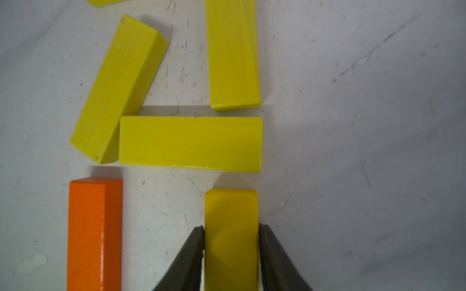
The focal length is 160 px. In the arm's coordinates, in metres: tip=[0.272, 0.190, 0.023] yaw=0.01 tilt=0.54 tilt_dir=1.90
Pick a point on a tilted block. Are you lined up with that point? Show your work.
Tilted block: pixel (118, 88)
Spot straight below the gripper: (231, 236)
Offset right in the picture ≈ -0.074 m
Offset up in the picture ≈ 0.085 m
Picture right, in the arm's axes = (cos(yaw), sin(yaw)) = (cos(0.01), sin(0.01)) = (1.000, 0.010)
Picture up, in the arm's axes = (-sin(yaw), cos(yaw)) = (-0.010, 1.000)
Move = offset right × picture right + offset up × picture up = -0.074 × (1.000, 0.010) + 0.085 × (-0.010, 1.000) = (-0.075, 0.084) m
Target = tip + move = (0.272, 0.190) + (-0.075, 0.084) = (0.197, 0.274) m
Length of the move = √((-0.075)² + 0.084²) = 0.113 m
Lined up (within 0.02 m)? 0.113 ≥ 0.02, so no
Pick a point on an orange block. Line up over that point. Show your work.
Orange block: pixel (95, 234)
Spot straight below the gripper: (231, 236)
Offset right in the picture ≈ -0.089 m
Offset up in the picture ≈ -0.004 m
Picture right, in the arm's axes = (cos(yaw), sin(yaw)) = (cos(0.01), sin(0.01)) = (1.000, 0.010)
Picture up, in the arm's axes = (-sin(yaw), cos(yaw)) = (-0.010, 1.000)
Move = offset right × picture right + offset up × picture up = -0.089 × (1.000, 0.010) + (-0.004) × (-0.010, 1.000) = (-0.089, -0.005) m
Target = tip + move = (0.272, 0.190) + (-0.089, -0.005) = (0.183, 0.185) m
Length of the move = √((-0.089)² + (-0.005)²) = 0.089 m
Lined up before the move (within 0.02 m)? 0.089 ≥ 0.02, so no
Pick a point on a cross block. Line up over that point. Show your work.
Cross block: pixel (190, 144)
Spot straight below the gripper: (231, 236)
Offset right in the picture ≈ -0.023 m
Offset up in the picture ≈ 0.050 m
Picture right, in the arm's axes = (cos(yaw), sin(yaw)) = (cos(0.01), sin(0.01)) = (1.000, 0.010)
Picture up, in the arm's axes = (-sin(yaw), cos(yaw)) = (-0.010, 1.000)
Move = offset right × picture right + offset up × picture up = -0.023 × (1.000, 0.010) + 0.050 × (-0.010, 1.000) = (-0.024, 0.050) m
Target = tip + move = (0.272, 0.190) + (-0.024, 0.050) = (0.248, 0.240) m
Length of the move = √((-0.024)² + 0.050²) = 0.055 m
Lined up before the move (within 0.02 m)? 0.055 ≥ 0.02, so no
